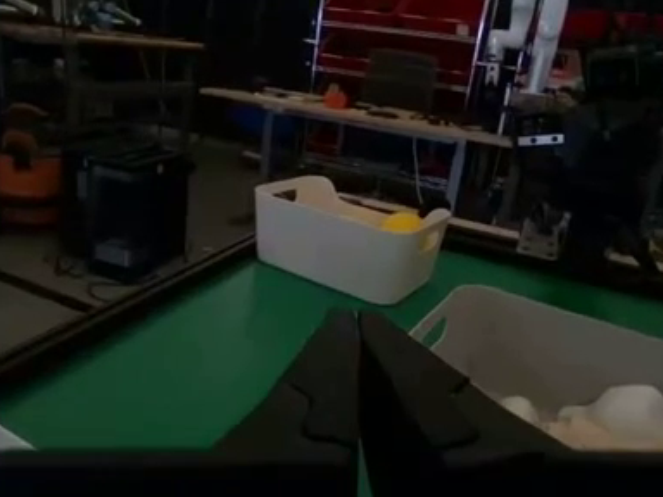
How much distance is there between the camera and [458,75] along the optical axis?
3404 millimetres

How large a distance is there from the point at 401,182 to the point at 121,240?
1669mm

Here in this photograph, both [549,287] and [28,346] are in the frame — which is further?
[549,287]

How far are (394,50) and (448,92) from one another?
40.5cm

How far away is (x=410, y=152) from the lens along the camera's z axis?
3.294m

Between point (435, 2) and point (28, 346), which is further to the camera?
point (435, 2)

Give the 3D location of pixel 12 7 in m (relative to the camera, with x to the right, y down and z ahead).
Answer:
(-2.008, -1.518, 3.411)

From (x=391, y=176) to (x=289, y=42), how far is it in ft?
4.041

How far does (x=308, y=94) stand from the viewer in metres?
3.494

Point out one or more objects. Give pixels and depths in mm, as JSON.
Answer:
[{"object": "table", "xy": [189, 351], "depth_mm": 457}]

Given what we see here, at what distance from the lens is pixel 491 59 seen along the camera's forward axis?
2396 millimetres

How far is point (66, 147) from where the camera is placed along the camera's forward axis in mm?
2499

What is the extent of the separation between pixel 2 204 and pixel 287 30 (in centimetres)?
214.1

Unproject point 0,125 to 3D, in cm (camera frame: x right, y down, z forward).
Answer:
(-165.7, -61.8, 272.1)

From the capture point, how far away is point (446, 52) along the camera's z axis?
11.281 feet

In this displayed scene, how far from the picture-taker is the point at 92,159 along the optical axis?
94.33 inches

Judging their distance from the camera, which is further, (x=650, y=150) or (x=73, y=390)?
(x=650, y=150)

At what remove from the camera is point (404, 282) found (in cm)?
57.5
